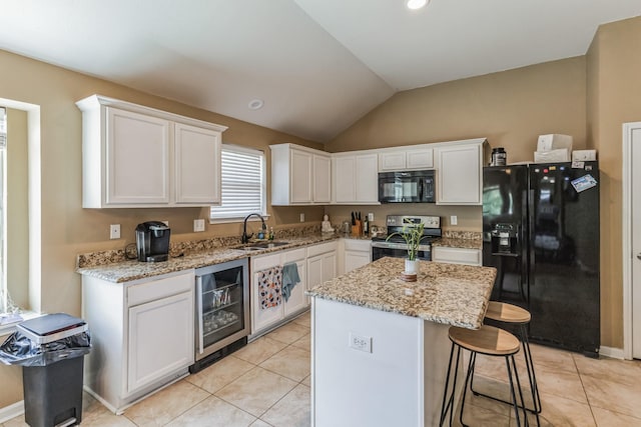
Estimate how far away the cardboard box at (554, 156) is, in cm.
320.3
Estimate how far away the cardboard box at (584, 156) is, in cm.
303.3
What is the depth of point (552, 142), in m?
3.336
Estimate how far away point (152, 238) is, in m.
2.664
